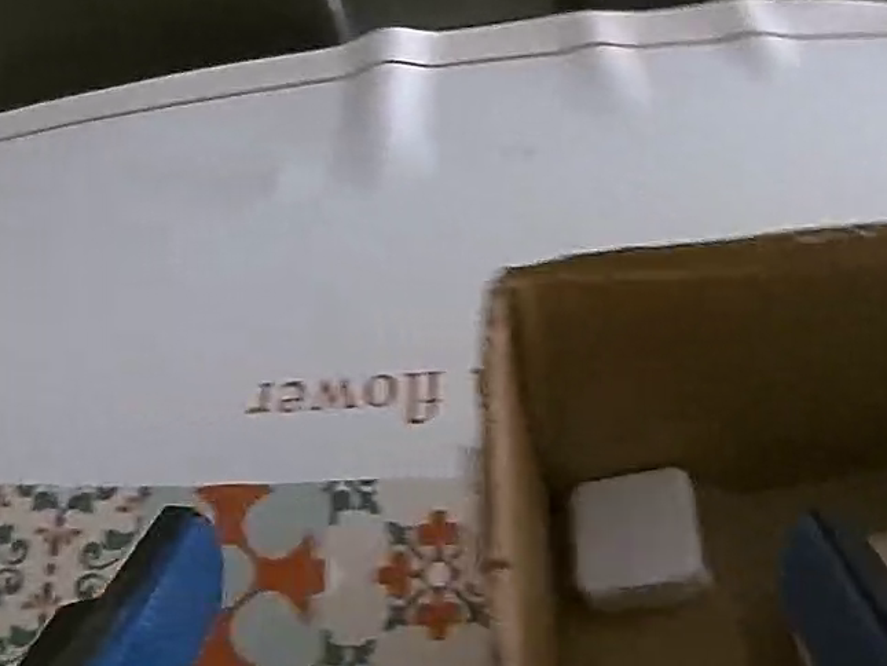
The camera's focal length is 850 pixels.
Starting at the middle of the photo, does the path to the pale square block at <637, 544> head away from or towards the right border?
a: away from
b: towards
b: towards
If the camera had to face away from the white table cover at <238, 212>, which way would it rotate, right or left?
a: left
b: right
b: right
